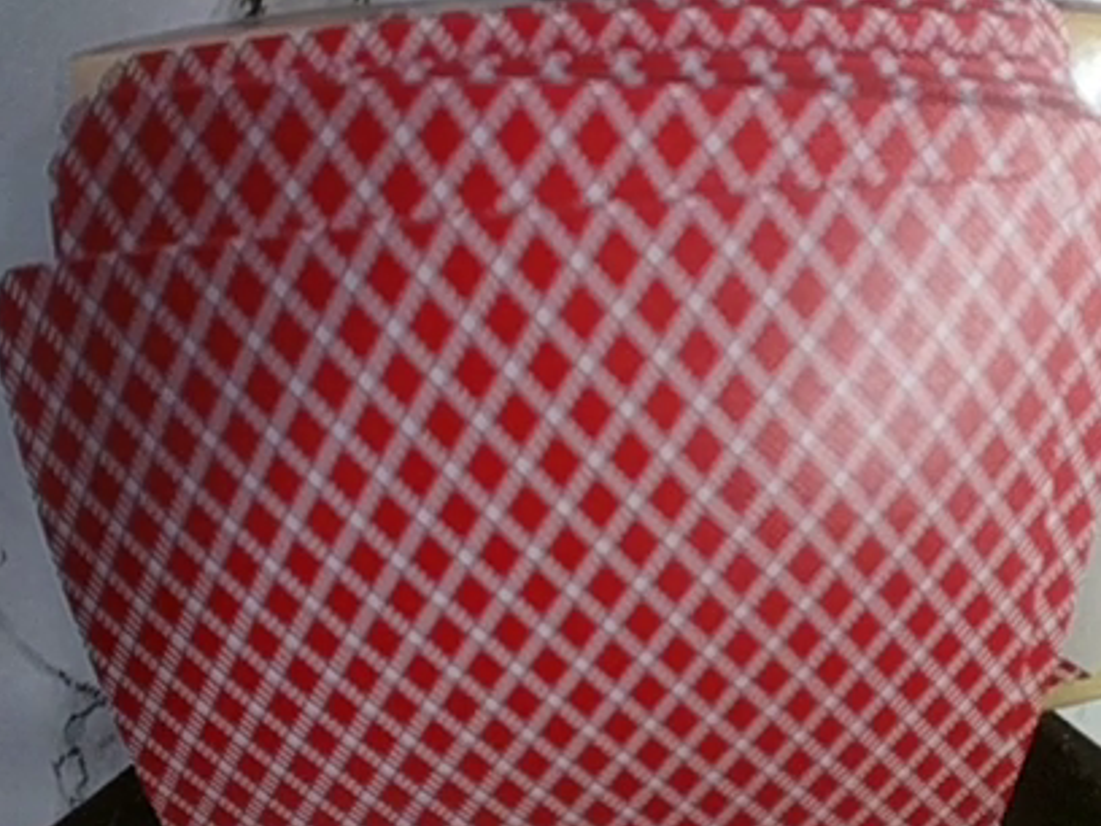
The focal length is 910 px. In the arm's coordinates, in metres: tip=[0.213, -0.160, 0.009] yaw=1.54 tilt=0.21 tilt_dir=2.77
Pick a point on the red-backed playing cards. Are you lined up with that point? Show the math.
Red-backed playing cards: pixel (595, 454)
Where the gripper would land: (616, 757)
Offset right in the picture ≈ -0.003 m
Offset up in the picture ≈ 0.054 m
Picture right, in the arm's axes = (cos(yaw), sin(yaw)) = (cos(1.54), sin(1.54)) = (0.031, 1.000)
Picture up, in the arm's axes = (-sin(yaw), cos(yaw)) = (-1.000, 0.031)
Move = offset right × picture right + offset up × picture up = -0.003 × (0.031, 1.000) + 0.054 × (-1.000, 0.031) = (-0.054, -0.001) m
New position = tip + move = (0.213, -0.160) + (-0.054, -0.001) = (0.159, -0.161) m
Length of the move = √((-0.054)² + (-0.001)²) = 0.054 m
Lined up (within 0.02 m)? 0.054 ≥ 0.02, so no
